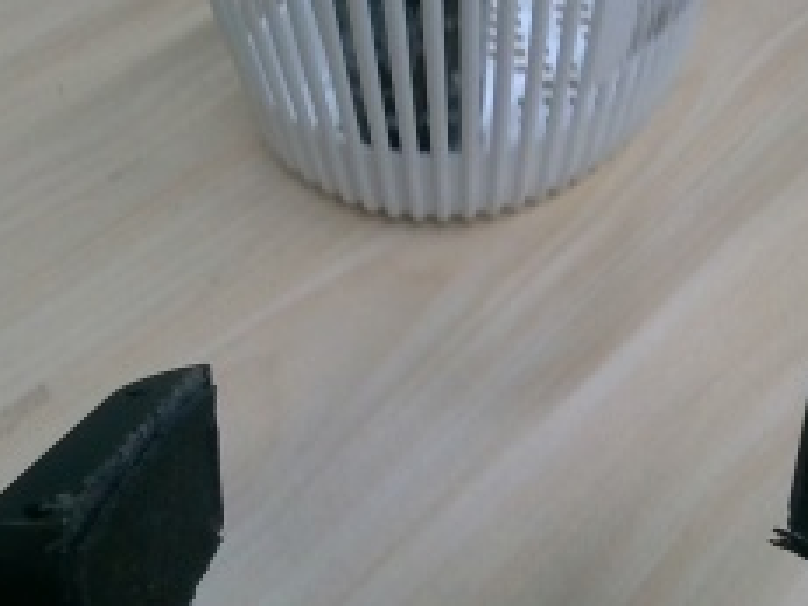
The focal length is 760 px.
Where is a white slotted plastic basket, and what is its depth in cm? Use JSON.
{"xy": [459, 61], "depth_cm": 17.3}
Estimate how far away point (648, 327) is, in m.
0.208
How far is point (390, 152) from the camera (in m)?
0.200
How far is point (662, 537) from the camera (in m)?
0.178
